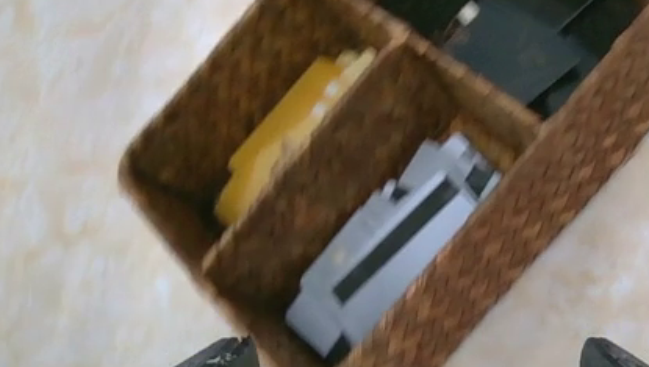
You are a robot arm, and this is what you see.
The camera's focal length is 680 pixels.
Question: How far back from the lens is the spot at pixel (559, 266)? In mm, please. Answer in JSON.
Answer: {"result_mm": 316}

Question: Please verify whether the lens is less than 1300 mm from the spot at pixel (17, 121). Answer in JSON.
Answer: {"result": true}

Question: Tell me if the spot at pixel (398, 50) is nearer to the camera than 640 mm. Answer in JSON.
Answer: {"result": true}

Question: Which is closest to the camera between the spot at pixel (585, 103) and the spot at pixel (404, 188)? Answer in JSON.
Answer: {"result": "spot at pixel (585, 103)"}

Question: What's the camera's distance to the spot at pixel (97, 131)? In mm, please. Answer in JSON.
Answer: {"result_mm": 549}

